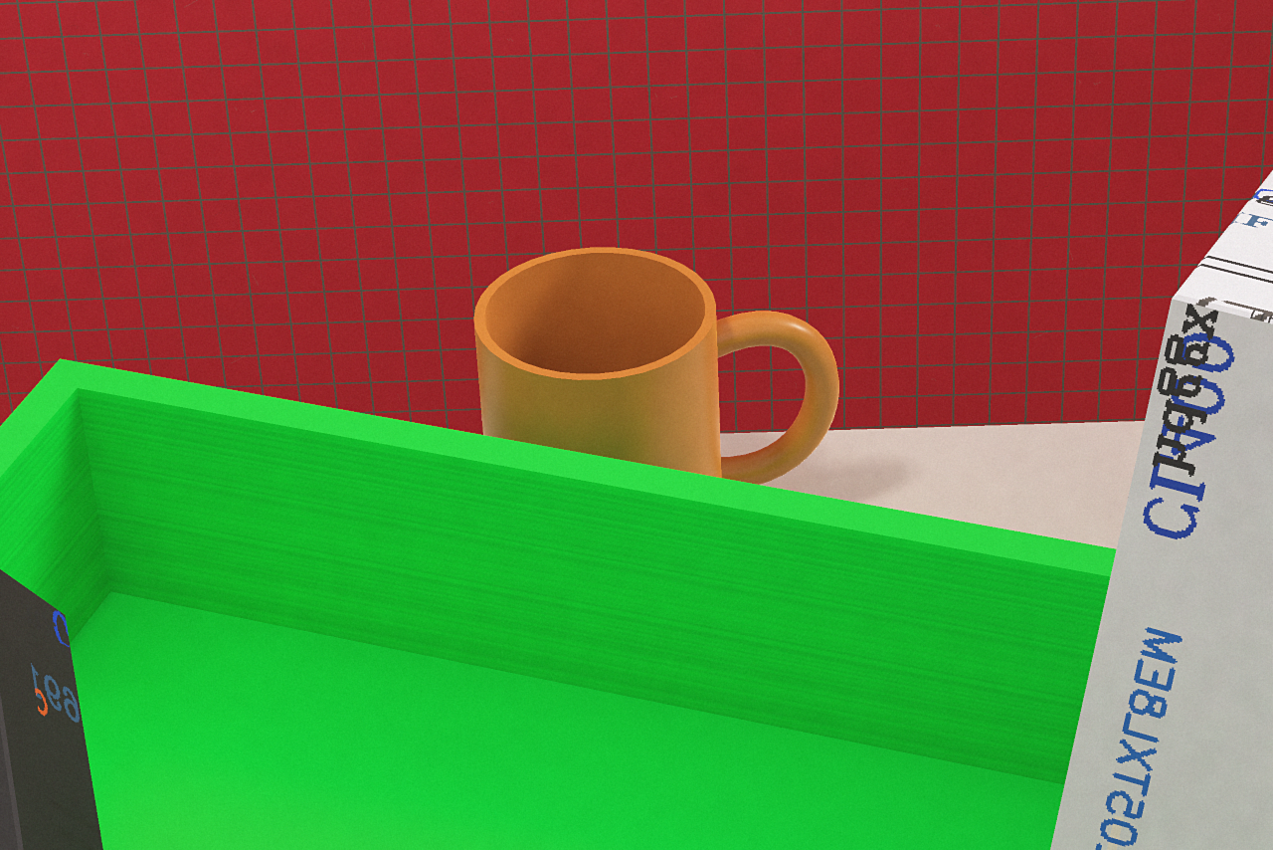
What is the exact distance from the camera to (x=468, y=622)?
93.8 cm

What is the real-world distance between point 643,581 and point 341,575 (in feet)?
0.305

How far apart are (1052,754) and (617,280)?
0.634ft

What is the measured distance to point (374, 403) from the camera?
4.305 feet

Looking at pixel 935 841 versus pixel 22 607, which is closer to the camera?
pixel 22 607

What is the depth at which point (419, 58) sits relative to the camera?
1.224 meters

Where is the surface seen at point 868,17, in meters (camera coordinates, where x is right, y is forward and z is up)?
(0.084, 1.213, 0.147)

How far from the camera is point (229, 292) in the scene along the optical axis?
4.209 ft

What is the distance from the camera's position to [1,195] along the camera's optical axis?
1.259m

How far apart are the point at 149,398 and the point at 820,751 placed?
0.210m

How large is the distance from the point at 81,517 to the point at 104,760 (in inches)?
2.99

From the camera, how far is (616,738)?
91.8 centimetres

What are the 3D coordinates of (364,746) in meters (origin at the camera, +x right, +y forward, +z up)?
(-0.074, 0.919, -0.088)

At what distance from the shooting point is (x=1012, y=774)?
899 mm

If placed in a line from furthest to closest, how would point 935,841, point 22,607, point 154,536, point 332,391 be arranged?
point 332,391
point 154,536
point 935,841
point 22,607

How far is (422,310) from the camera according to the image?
4.222ft

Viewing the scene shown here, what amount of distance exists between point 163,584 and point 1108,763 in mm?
418

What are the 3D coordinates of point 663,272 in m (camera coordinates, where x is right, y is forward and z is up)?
(0.008, 0.966, 0.044)

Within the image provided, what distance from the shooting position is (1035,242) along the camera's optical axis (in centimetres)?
126.8

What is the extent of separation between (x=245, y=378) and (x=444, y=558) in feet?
1.295

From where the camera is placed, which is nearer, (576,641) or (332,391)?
(576,641)

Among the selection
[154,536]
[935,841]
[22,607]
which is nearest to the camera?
[22,607]
